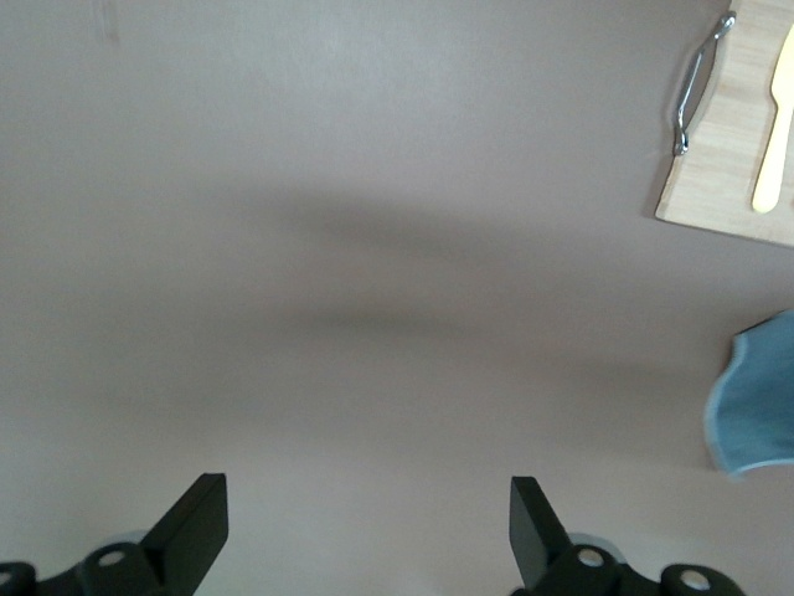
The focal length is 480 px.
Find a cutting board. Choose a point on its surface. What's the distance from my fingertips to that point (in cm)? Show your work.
Where the fingertips would meet: at (370, 485), depth ≈ 16.4 cm
Cutting board: at (707, 193), depth ≈ 45.1 cm
Forward = object depth - fingertip depth = 45.1 - 16.4 = 28.7 cm
Right of the fingertips ≈ 30.1 cm
Down from the fingertips ≈ -16.7 cm
Distance = √(forward² + right² + down²) = √(28.7² + 30.1² + (-16.7)²) = 44.8 cm
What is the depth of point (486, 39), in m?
0.399
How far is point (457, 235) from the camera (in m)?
0.456
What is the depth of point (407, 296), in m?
0.474
